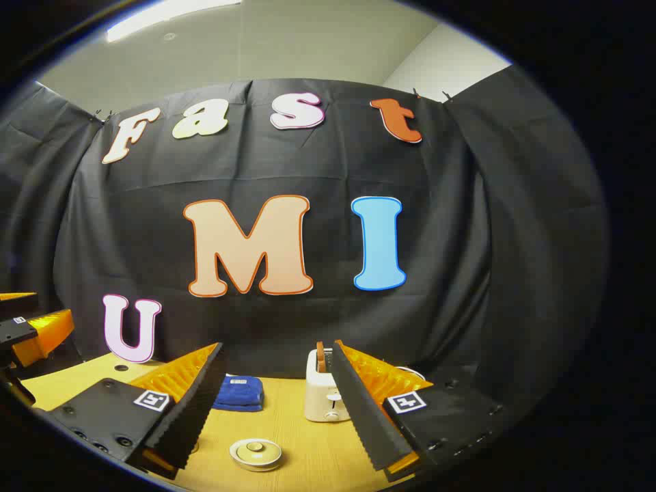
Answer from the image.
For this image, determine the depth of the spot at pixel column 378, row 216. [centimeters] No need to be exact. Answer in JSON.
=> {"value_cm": 67}
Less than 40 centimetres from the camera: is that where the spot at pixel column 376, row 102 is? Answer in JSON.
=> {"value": false}
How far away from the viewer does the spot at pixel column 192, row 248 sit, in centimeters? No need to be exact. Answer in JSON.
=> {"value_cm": 57}
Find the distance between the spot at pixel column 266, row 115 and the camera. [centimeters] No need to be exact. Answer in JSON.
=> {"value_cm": 71}
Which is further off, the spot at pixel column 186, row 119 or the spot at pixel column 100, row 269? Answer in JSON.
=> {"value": "spot at pixel column 186, row 119"}
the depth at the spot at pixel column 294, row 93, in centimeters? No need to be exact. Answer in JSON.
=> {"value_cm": 76}
